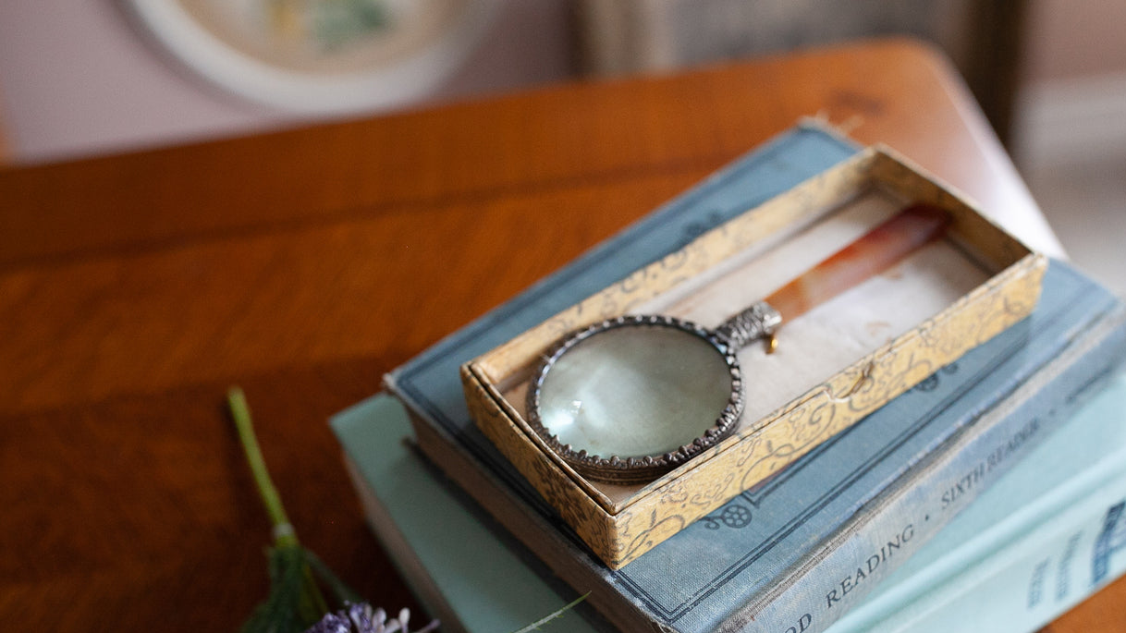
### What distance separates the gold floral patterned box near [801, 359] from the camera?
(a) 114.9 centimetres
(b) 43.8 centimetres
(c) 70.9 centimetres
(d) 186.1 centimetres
b

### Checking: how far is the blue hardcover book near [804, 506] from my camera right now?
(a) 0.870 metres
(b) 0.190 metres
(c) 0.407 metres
c

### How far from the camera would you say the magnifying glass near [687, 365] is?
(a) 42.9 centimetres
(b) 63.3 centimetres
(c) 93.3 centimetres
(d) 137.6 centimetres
a

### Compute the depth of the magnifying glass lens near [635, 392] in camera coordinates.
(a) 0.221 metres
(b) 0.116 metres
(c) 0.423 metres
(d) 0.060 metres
c

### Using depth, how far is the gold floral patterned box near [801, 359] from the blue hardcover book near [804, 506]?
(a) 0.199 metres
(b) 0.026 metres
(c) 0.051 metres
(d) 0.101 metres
c

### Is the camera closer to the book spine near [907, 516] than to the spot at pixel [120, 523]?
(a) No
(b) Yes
b

